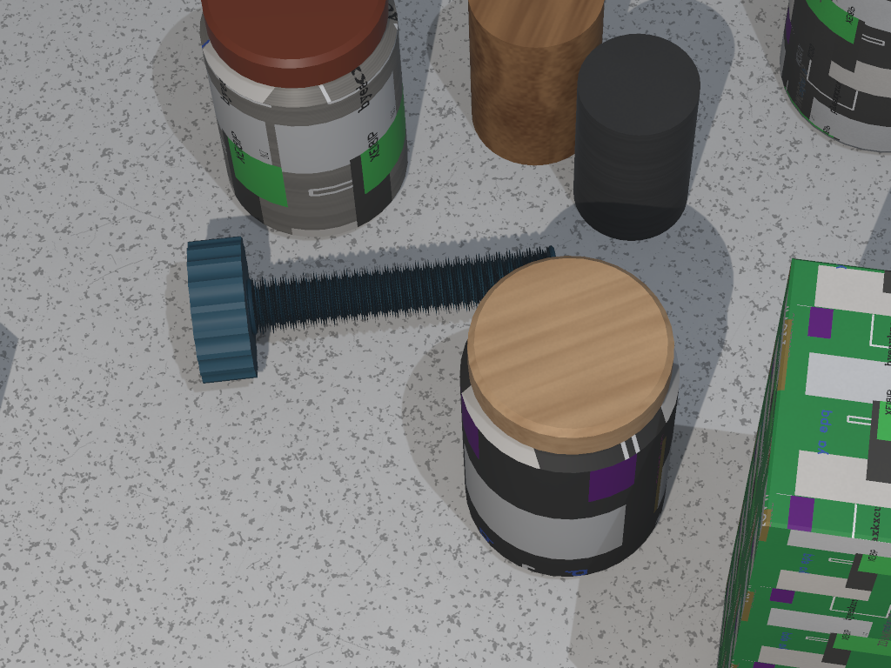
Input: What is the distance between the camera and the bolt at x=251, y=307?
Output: About 0.781 metres.
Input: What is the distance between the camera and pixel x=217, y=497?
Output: About 0.784 metres.
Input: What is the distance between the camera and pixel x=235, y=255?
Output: About 0.775 metres.
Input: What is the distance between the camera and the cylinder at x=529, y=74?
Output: About 0.792 metres.
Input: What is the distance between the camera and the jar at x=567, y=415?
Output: About 0.677 metres.
